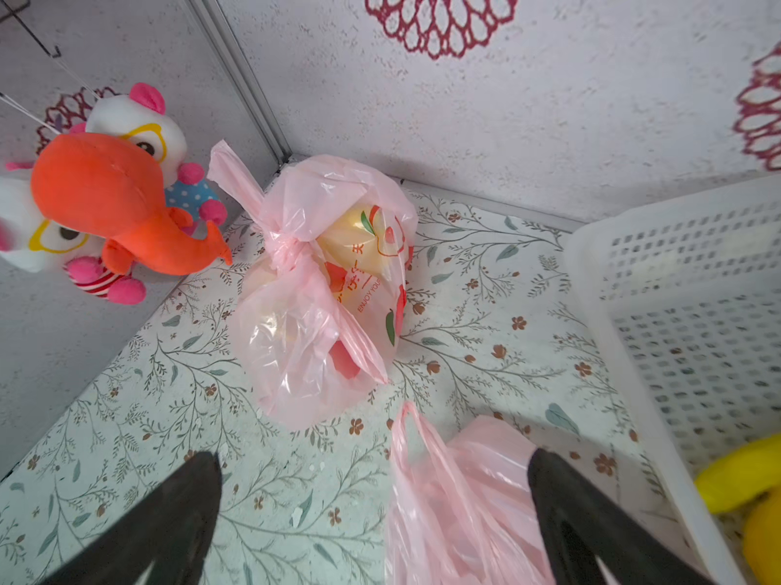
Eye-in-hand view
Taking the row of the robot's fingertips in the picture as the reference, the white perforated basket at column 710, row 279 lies above it.
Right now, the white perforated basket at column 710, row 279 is 42 cm from the gripper tips.
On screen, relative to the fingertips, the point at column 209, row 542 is lower.
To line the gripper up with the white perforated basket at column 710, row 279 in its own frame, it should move 34 cm to the right and 5 cm down.
